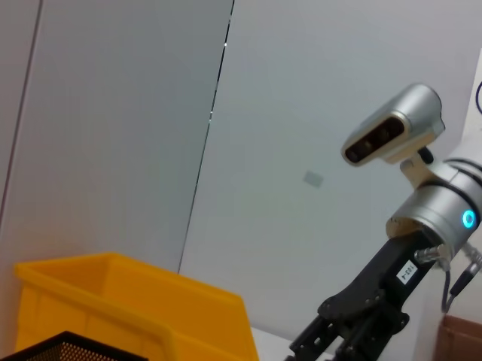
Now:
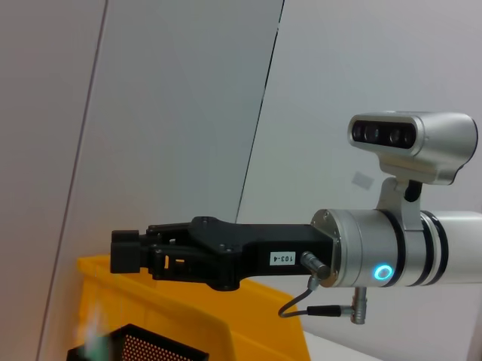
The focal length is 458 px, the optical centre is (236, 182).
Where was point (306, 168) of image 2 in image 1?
[257, 167]
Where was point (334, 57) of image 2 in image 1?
[282, 58]
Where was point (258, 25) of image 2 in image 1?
[207, 25]
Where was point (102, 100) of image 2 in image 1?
[39, 100]
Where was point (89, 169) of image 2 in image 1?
[26, 172]
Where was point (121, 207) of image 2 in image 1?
[63, 211]
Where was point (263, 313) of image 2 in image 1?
[209, 314]
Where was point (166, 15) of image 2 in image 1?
[109, 13]
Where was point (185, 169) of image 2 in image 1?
[133, 170]
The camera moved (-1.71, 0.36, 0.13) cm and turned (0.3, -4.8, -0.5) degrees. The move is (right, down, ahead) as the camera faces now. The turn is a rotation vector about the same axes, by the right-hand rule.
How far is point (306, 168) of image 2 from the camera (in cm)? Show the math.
In image 1: (257, 167)
Lens distortion: small
Corrected for the turn = (257, 167) rotated by (-0.3, 4.8, 0.5) degrees = (296, 170)
Disparity in x = 296 − 306 = -10 px
Pixels from centre = 296 − 236 = 60 px
Depth = (focal length × move right − pixels from centre × move ahead) / disparity = (458 × (-1.71) − 60 × 0.13) / (-10) = (-783.18 − 7.8) / (-10) = -790.98 / (-10) = 79.1 cm
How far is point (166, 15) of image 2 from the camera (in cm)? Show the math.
In image 1: (109, 13)
Lens distortion: small
Corrected for the turn = (109, 13) rotated by (-0.3, 4.8, 0.5) degrees = (151, 18)
Disparity in x = 151 − 166 = -15 px
Pixels from centre = 151 − 236 = -85 px
Depth = (focal length × move right − pixels from centre × move ahead) / disparity = (458 × (-1.71) − (-85) × 0.13) / (-15) = (-783.18 − (-11.05)) / (-15) = -772.13 / (-15) = 51.5 cm
